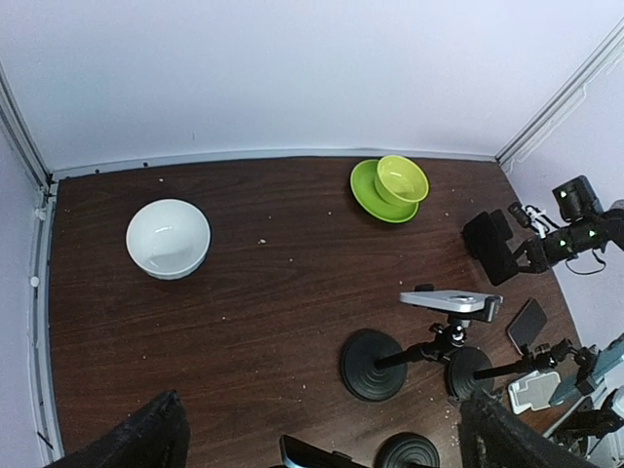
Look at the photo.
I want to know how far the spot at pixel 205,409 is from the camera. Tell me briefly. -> I'd estimate 15.2 inches.
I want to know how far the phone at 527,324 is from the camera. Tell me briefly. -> I'd estimate 24.3 inches.
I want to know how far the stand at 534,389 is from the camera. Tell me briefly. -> I'd estimate 19.2 inches.
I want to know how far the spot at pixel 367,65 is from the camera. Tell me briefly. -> I'd estimate 19.9 inches.
